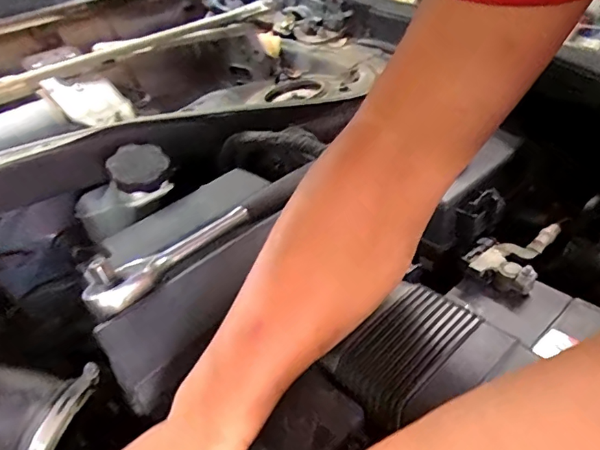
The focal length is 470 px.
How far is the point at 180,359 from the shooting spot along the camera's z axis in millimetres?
342

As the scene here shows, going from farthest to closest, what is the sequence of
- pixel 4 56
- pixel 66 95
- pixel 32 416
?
1. pixel 4 56
2. pixel 66 95
3. pixel 32 416

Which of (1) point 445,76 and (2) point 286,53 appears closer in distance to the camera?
(1) point 445,76

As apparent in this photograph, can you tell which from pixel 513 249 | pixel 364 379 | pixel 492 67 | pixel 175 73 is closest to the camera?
pixel 492 67

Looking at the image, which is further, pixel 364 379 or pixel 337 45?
pixel 337 45

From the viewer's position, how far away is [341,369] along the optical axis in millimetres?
326

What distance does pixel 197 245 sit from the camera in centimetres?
39.5

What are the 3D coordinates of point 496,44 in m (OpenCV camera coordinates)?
(0.112, -0.104, 0.269)

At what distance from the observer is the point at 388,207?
0.299 m

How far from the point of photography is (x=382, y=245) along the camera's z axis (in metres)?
0.305

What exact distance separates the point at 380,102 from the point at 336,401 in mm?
202

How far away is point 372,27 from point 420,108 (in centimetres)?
50.5

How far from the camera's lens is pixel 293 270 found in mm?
302

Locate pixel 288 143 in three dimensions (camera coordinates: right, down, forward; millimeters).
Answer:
(-12, -86, 497)

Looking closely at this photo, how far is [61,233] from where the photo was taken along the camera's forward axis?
649 mm

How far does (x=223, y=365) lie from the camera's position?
29.5cm

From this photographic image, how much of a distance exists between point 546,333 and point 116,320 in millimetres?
360

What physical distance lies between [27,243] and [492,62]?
0.615 meters

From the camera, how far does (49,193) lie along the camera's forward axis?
53.9 centimetres

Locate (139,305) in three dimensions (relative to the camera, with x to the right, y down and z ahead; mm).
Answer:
(-120, 60, 352)

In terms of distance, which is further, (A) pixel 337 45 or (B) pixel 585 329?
(A) pixel 337 45

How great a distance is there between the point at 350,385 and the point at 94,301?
195mm

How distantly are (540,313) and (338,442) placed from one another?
0.248 m
